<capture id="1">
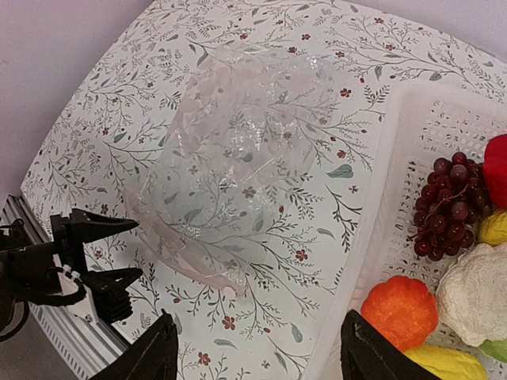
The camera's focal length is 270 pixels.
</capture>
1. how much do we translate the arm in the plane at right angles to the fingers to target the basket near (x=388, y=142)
Move 11.8 centimetres right and 3.1 centimetres up to align with the basket near (x=388, y=142).
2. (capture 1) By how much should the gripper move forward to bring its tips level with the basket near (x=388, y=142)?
Around 15.2 centimetres forward.
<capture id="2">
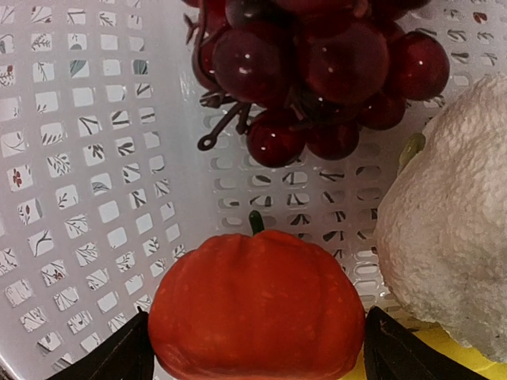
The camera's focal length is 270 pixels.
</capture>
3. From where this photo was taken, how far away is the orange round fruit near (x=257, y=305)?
Approximately 7.1 centimetres.
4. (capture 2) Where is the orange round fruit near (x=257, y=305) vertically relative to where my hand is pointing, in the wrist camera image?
Go 2.7 centimetres up.
